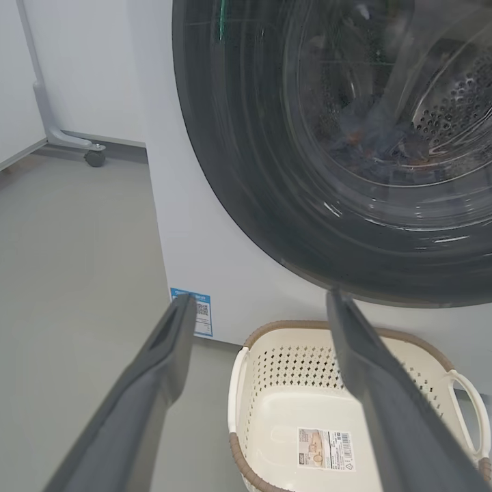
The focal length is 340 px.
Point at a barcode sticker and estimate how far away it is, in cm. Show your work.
Pixel: (325, 448)
Opposite edges: (298, 447), (352, 452)
Span in the image = √((352 - 298)² + (452 - 447)²) = 54 px
True span ≈ 7.7 cm
Distance = focal length · true span / span in the image = 340 · 7.7 / 54 = 48.5 cm
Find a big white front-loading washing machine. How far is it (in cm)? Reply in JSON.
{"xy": [483, 159], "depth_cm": 35.8}
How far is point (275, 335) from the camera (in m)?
0.482
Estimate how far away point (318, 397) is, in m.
0.534
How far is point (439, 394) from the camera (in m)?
0.441
